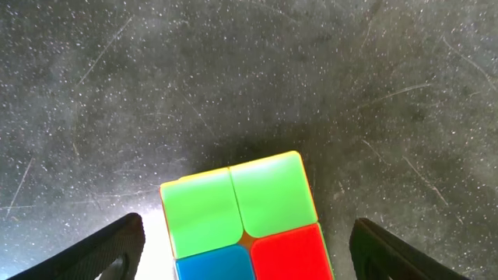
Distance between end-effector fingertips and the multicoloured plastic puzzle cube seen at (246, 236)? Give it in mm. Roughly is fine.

16 millimeters

